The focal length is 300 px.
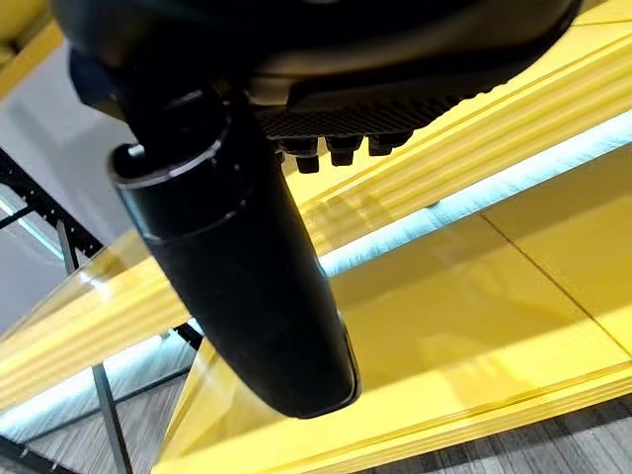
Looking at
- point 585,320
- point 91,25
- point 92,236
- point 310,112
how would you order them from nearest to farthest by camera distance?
1. point 91,25
2. point 310,112
3. point 585,320
4. point 92,236

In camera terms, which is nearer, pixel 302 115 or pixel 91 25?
pixel 91 25

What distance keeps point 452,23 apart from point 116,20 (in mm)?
51

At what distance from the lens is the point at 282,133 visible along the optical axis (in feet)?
0.269

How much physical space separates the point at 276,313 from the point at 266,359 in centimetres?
1.3

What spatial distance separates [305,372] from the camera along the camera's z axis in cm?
7.5

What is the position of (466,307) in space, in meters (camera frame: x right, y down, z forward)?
(0.233, 0.098, 0.461)

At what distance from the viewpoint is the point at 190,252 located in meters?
0.057

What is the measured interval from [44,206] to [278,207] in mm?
807

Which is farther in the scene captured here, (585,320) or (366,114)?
(585,320)

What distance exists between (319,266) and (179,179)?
1.54 inches

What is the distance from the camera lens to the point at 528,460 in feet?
1.606

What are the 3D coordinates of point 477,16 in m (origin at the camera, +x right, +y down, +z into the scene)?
(0.024, -0.034, 0.045)

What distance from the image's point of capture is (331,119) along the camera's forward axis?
2.85 inches

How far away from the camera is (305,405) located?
0.081m

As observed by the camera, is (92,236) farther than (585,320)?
Yes

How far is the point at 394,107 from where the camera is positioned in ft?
0.219

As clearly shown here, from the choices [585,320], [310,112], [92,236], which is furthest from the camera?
[92,236]

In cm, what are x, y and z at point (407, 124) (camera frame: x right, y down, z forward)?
(2.3, -3.0, 7.6)

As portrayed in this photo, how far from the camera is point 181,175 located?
0.170 feet

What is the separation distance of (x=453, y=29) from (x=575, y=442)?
0.687m

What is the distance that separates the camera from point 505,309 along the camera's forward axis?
430 mm
